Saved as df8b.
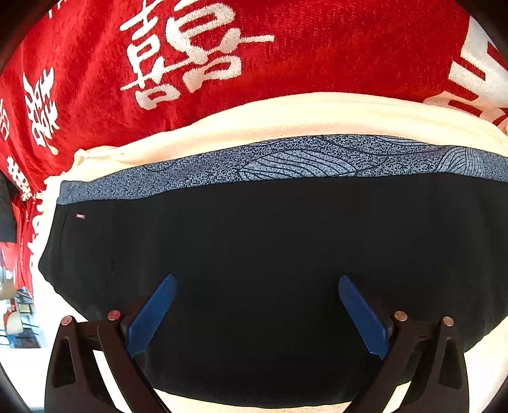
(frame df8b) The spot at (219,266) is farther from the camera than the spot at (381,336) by 3.3 in.
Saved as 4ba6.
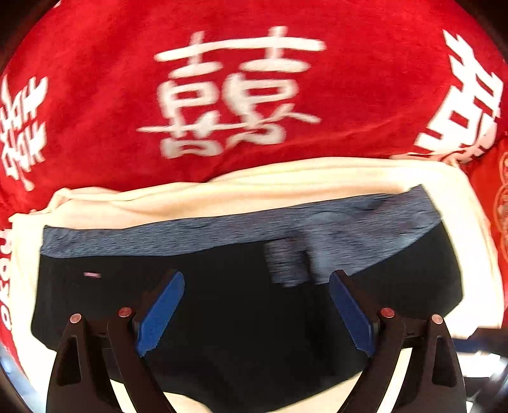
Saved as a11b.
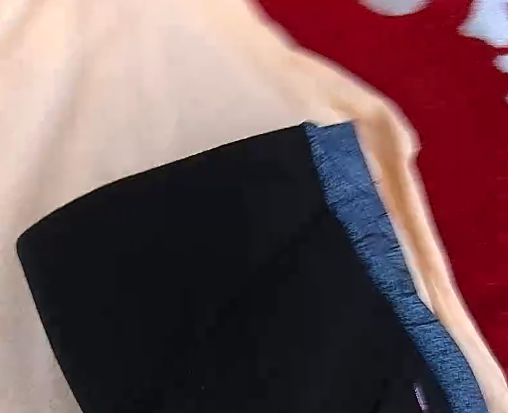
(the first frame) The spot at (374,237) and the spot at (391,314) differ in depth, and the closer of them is the spot at (391,314).
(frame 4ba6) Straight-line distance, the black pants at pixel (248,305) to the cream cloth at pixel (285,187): 5.9 in.
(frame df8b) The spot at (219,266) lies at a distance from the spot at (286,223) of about 2.3 in.
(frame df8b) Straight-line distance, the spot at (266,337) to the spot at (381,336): 3.3 in.
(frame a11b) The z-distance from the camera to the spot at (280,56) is 10.2 in.
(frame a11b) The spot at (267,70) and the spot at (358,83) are 2.4 in apart.
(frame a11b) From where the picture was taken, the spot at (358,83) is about 9.6 in away.
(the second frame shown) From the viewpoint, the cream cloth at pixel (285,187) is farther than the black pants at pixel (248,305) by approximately 2.8 in.
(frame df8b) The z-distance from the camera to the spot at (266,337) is 4.7 in.
